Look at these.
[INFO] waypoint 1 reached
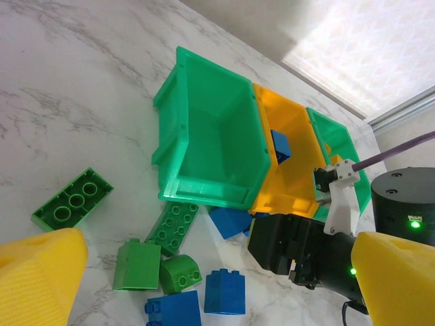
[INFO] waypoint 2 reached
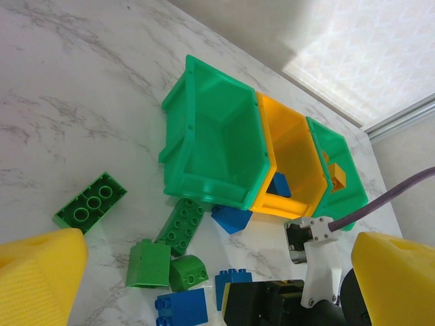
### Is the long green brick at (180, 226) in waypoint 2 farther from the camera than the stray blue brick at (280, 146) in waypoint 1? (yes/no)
no

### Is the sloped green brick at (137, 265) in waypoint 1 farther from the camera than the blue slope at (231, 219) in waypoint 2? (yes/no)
no

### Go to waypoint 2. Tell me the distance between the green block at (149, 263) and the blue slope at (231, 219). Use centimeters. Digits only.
12.4

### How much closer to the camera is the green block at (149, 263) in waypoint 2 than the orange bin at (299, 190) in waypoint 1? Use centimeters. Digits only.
16.3

